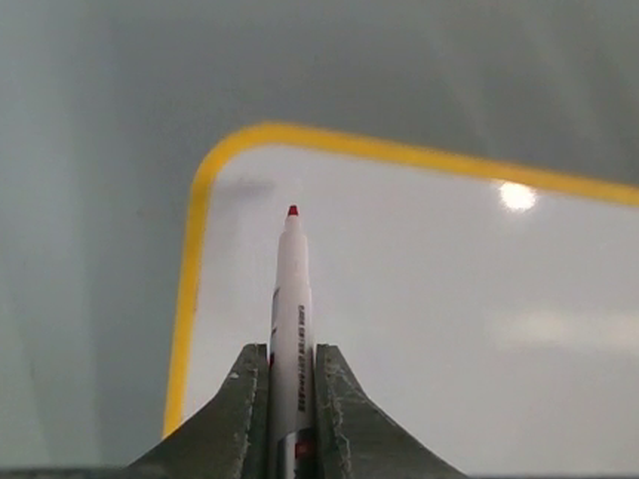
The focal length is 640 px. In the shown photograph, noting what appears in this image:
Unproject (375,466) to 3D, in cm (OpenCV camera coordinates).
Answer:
(0.7, 2.8, 7.8)

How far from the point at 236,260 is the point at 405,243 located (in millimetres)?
57

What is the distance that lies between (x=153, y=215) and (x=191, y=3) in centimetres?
17.8

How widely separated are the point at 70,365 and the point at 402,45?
34.3 centimetres

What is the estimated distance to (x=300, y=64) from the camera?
485mm

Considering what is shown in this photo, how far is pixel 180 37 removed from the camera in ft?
1.55

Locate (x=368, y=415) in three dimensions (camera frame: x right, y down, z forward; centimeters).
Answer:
(0.8, 2.7, 9.8)

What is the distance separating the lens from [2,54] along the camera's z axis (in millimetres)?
436

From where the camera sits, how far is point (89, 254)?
393 millimetres

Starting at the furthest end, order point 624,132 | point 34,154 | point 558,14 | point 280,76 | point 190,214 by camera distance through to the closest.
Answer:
point 558,14 → point 624,132 → point 280,76 → point 34,154 → point 190,214

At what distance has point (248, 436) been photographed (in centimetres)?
8.8

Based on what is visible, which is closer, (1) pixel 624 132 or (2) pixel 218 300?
(2) pixel 218 300

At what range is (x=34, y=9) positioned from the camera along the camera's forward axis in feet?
1.50

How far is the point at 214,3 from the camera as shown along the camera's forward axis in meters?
0.49

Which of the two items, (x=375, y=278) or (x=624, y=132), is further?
(x=624, y=132)

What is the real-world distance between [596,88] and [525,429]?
0.39 metres

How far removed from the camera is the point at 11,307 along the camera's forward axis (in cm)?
37.0

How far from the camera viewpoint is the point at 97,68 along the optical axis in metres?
0.45

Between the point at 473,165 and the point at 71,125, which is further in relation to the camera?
the point at 71,125

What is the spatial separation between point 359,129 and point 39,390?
278mm

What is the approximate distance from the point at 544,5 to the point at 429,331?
0.44 metres

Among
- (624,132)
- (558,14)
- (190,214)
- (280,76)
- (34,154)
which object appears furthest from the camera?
(558,14)

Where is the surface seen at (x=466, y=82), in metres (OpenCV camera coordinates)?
(0.115, -0.123, 0.513)
